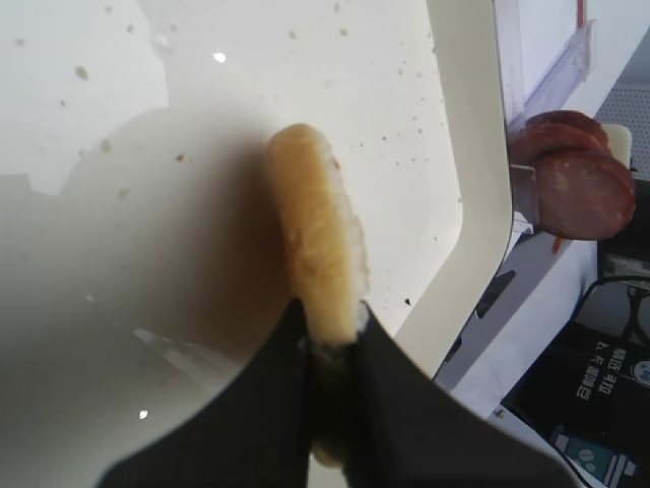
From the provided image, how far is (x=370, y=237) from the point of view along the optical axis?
8.22 inches

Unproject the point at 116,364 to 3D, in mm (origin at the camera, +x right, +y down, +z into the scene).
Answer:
(-55, 37, 130)

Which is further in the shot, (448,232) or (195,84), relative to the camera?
(448,232)

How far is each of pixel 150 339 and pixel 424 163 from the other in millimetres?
144

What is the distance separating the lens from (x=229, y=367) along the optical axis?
162 millimetres

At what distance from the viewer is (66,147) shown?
11.0 cm

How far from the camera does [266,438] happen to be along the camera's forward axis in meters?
0.06

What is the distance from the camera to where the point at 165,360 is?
142mm

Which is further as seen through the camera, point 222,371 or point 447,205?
point 447,205

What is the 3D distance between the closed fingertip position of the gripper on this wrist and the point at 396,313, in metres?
0.13

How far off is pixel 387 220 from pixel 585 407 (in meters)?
2.83

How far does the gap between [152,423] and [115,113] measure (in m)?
0.09

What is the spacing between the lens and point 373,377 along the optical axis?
0.265 feet

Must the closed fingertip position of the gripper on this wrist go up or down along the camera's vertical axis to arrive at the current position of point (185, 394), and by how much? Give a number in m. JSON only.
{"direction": "down", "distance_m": 0.024}

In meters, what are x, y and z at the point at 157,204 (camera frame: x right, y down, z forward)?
(-0.044, -0.004, 0.129)

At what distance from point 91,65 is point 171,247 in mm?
49

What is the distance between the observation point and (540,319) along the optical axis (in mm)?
467

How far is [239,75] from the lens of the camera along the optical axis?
0.459 ft

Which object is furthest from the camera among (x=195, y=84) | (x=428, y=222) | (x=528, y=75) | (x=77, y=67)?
(x=528, y=75)

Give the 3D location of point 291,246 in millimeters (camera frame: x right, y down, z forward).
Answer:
(-8, 6, 110)

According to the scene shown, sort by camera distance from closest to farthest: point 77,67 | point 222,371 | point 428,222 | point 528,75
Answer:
point 77,67
point 222,371
point 428,222
point 528,75

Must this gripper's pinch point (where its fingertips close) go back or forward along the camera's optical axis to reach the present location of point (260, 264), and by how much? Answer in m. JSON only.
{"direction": "forward", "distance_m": 0.041}

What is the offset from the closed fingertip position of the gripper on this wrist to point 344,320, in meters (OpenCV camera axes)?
(0.003, -0.008, -0.021)

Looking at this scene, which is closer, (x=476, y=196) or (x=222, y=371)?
(x=222, y=371)

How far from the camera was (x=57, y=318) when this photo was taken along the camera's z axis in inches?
4.57

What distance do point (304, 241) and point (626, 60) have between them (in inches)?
19.25

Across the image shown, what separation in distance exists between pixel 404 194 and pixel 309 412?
0.14 metres
